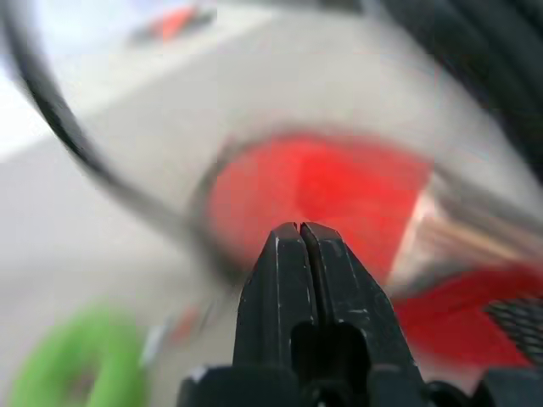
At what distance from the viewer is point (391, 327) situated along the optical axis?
61 millimetres

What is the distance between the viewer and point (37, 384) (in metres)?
0.151

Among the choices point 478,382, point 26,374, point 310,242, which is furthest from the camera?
point 26,374

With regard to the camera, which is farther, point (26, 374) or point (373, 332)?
point (26, 374)

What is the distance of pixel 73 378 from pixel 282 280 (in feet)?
0.470

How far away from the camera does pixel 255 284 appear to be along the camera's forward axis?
0.230ft

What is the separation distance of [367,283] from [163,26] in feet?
1.897

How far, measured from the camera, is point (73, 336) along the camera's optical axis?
0.165 m

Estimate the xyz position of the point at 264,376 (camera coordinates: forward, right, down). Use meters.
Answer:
(0.051, -0.001, 0.026)

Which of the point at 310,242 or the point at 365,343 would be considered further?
the point at 310,242

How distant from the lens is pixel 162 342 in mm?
167

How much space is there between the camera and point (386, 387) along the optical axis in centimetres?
5.3

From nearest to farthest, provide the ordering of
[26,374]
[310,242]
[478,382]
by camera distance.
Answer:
[478,382], [310,242], [26,374]

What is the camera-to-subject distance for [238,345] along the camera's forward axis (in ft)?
0.205

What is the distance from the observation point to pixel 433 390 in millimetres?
55

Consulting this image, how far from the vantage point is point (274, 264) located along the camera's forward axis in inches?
2.78

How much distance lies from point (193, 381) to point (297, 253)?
3.4cm

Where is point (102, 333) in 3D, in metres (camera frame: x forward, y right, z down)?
(0.167, -0.085, 0.065)

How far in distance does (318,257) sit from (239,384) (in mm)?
32

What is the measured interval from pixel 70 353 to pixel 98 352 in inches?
0.55

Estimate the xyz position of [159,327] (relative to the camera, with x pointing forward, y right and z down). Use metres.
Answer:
(0.172, -0.058, 0.063)

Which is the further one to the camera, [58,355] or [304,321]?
[58,355]

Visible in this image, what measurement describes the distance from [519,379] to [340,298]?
0.030 m
